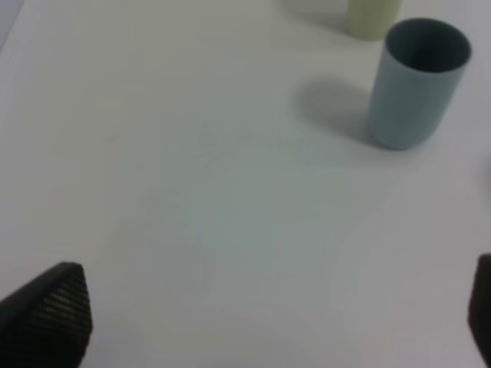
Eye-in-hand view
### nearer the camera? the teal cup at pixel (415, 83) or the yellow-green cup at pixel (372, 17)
The teal cup, I think.

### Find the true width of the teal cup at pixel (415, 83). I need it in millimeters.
About 67 millimeters, judging by the image.

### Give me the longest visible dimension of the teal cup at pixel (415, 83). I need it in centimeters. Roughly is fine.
around 12 centimeters

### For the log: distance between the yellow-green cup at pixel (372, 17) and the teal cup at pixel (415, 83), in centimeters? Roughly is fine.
About 17 centimeters apart.

